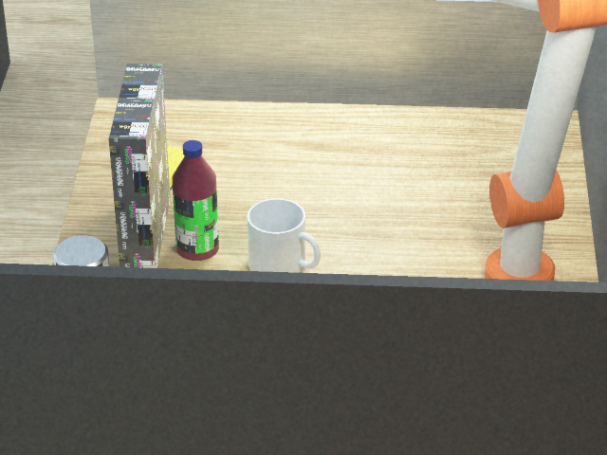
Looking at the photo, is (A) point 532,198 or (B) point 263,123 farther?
(B) point 263,123

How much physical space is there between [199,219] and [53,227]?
1.234 meters

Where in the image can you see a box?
(140, 166)

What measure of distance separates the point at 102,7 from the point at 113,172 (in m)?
0.577

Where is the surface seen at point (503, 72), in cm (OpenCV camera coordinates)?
(35.5, -27.5, 314.5)

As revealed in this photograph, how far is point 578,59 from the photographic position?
2.347 meters

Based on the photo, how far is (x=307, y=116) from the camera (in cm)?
309.4

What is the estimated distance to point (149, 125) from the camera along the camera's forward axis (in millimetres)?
2619

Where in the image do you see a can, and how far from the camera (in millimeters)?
[82, 252], 2735 millimeters

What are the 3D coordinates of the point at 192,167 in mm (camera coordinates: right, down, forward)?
(-169, -91, 2685)

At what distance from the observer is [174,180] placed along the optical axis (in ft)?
8.871

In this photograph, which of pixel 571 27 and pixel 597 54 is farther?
pixel 597 54

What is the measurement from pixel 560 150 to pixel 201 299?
0.643 metres

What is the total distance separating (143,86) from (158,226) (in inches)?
8.82

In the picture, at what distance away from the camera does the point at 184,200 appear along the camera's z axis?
8.877 feet

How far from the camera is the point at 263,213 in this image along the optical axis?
2.753 m

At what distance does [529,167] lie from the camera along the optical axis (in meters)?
2.531

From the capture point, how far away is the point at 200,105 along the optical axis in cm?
312.1

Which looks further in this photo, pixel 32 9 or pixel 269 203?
pixel 32 9
